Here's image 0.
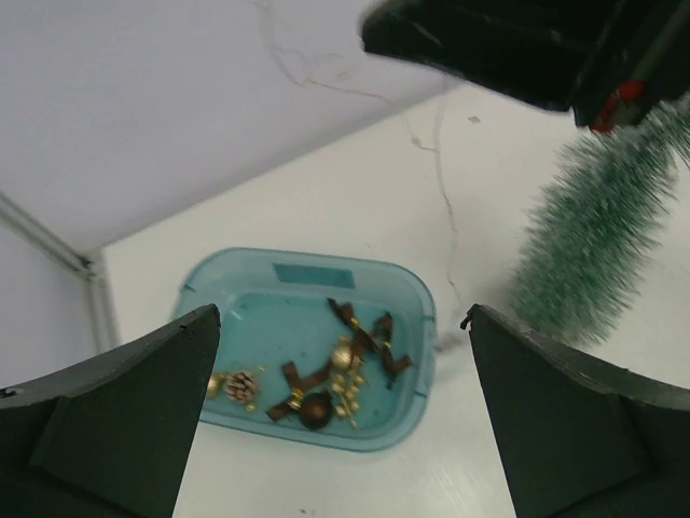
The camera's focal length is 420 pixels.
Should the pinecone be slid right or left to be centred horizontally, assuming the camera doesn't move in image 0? right
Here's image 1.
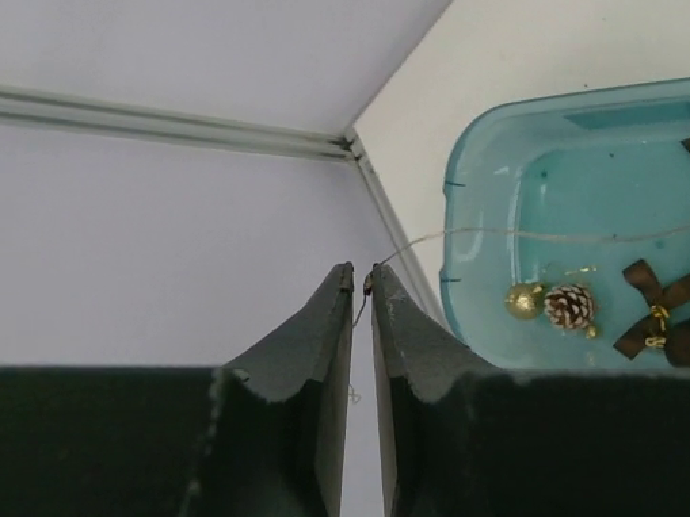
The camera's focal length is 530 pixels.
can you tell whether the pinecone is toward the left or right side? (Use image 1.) right
